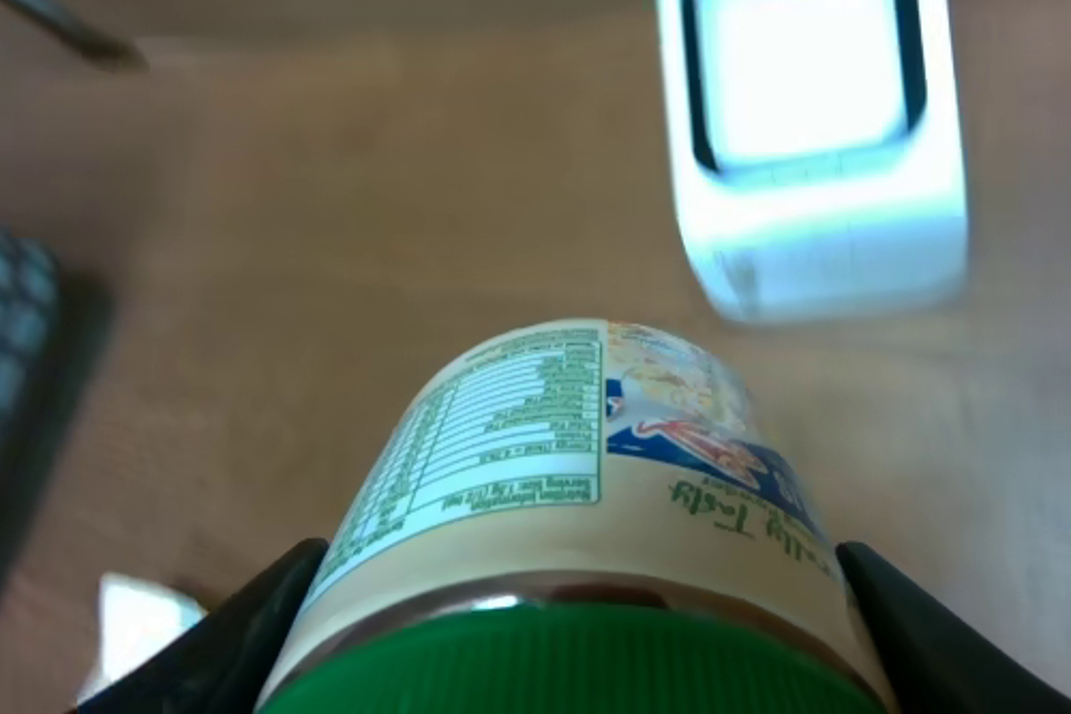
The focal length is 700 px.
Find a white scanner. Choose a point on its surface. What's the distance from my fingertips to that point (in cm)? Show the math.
Where the fingertips would meet: at (601, 580), depth ≈ 9.5 cm
White scanner: at (806, 26), depth ≈ 21.6 cm
Ahead = object depth - fingertip depth = 21.6 - 9.5 = 12.1 cm
Right of the fingertips ≈ 6.4 cm
Down from the fingertips ≈ -12.8 cm
Distance = √(ahead² + right² + down²) = √(12.1² + 6.4² + (-12.8)²) = 18.7 cm
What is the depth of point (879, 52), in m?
0.207
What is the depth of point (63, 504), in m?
0.425
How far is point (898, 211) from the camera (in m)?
0.208
